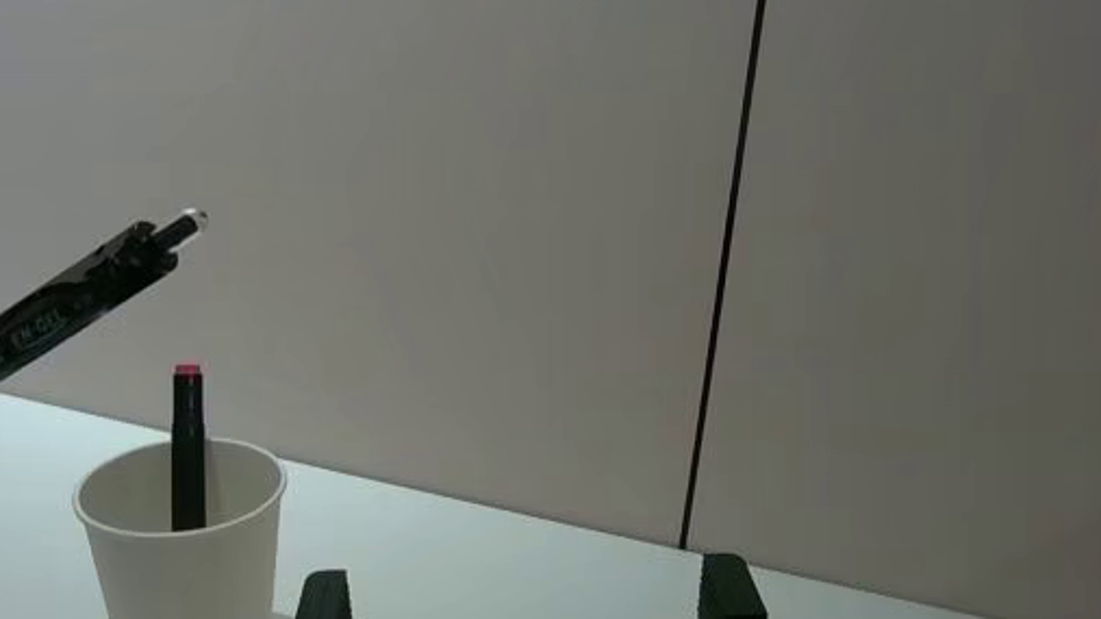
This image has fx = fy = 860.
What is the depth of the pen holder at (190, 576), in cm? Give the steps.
True span ≈ 7.3 cm
Opposite edges: (106, 609), (275, 560)
Span in the image = √((275 - 106)² + (609 - 560)²) = 176 px
Depth = focal length · true span / span in the image = 860 · 7.3 / 176 = 35.7 cm
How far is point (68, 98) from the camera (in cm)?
60.0
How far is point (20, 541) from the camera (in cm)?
52.9
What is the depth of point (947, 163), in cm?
42.7
